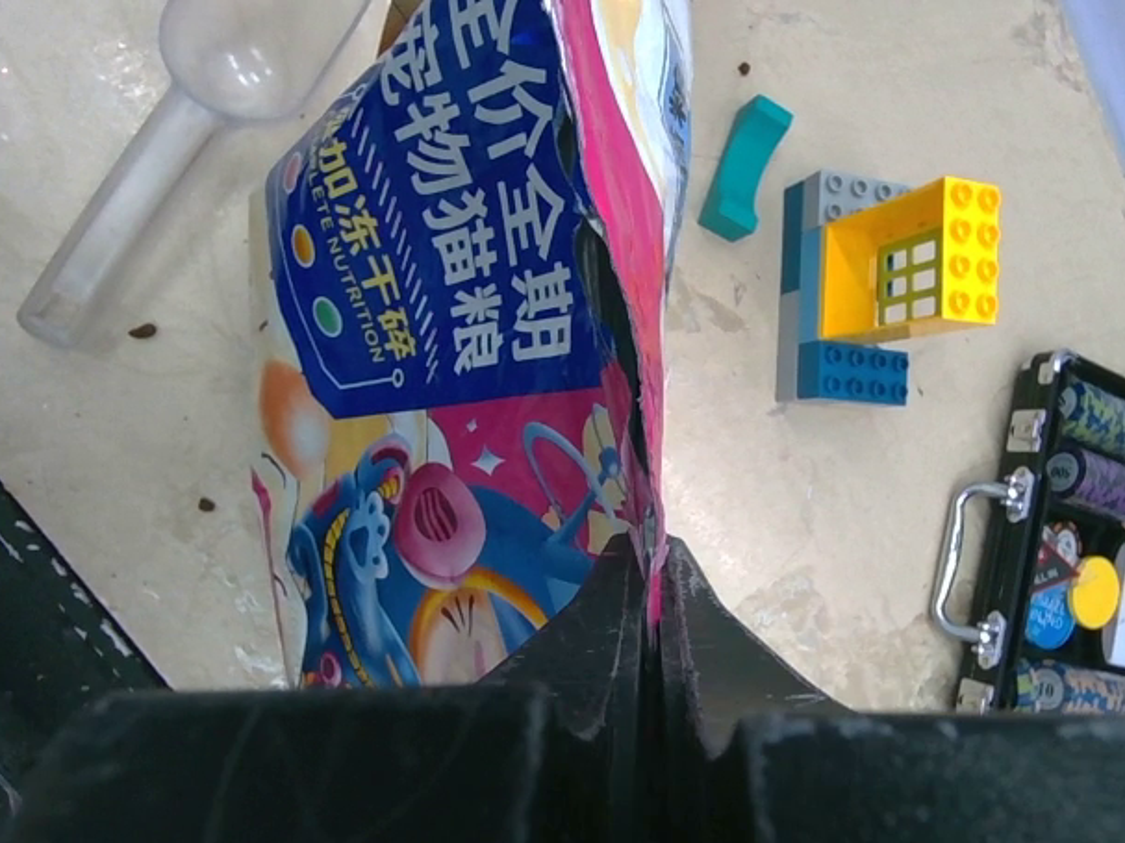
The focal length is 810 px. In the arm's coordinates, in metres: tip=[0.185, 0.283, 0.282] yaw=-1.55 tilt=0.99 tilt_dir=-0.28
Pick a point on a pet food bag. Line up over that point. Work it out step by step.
Pet food bag: at (471, 208)
Going straight down, the gripper lands at: (421, 562)
Offset right in the image ≈ -0.030 m, ignoring height (the point only appears right of the landing spot because of the viewpoint)
Offset up in the image ≈ 0.077 m
Image right, in the arm's axes = (cos(yaw), sin(yaw)) = (cos(-1.55), sin(-1.55)) = (0.021, -1.000)
Image up, in the arm's axes = (-sin(yaw), cos(yaw)) = (1.000, 0.021)
Move = offset right × image right + offset up × image up = -0.030 × (0.021, -1.000) + 0.077 × (1.000, 0.021) = (0.076, 0.032) m
Target = tip + move = (0.185, 0.283) + (0.076, 0.032) = (0.261, 0.315) m
Distance to move = √(0.076² + 0.032²) = 0.082 m
Lined up before the move (within 0.02 m)? 0.082 ≥ 0.02, so no
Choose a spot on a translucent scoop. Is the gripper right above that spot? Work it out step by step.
Translucent scoop: at (247, 47)
Going straight down, the gripper lands at: (421, 562)
Offset right in the image ≈ -0.088 m
Offset up in the image ≈ 0.232 m
Image right, in the arm's axes = (cos(yaw), sin(yaw)) = (cos(-1.55), sin(-1.55)) = (0.021, -1.000)
Image up, in the arm's axes = (-sin(yaw), cos(yaw)) = (1.000, 0.021)
Move = offset right × image right + offset up × image up = -0.088 × (0.021, -1.000) + 0.232 × (1.000, 0.021) = (0.230, 0.093) m
Target = tip + move = (0.185, 0.283) + (0.230, 0.093) = (0.415, 0.376) m
Distance to move = √(0.230² + 0.093²) = 0.248 m
Lined up (within 0.02 m)? 0.248 ≥ 0.02, so no
